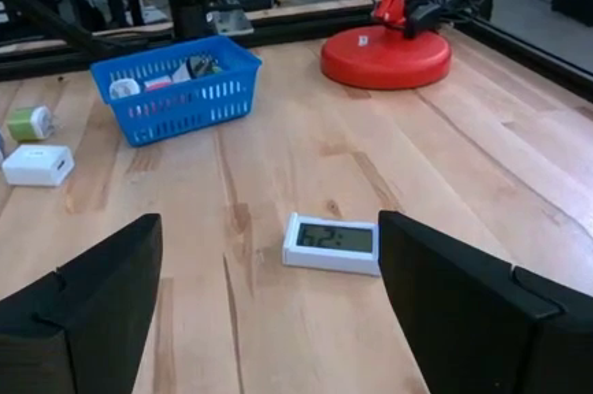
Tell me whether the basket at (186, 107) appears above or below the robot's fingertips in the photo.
above
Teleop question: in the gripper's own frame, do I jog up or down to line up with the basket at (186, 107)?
down
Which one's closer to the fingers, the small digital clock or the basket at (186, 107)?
the small digital clock
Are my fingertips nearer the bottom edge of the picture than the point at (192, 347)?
no
